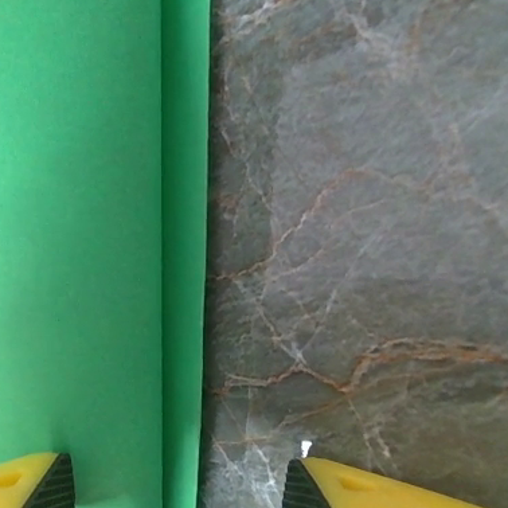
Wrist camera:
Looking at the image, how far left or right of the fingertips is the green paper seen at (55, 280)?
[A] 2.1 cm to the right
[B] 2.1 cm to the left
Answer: B
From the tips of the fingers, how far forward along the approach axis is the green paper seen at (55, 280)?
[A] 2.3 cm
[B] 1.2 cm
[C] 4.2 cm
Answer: B
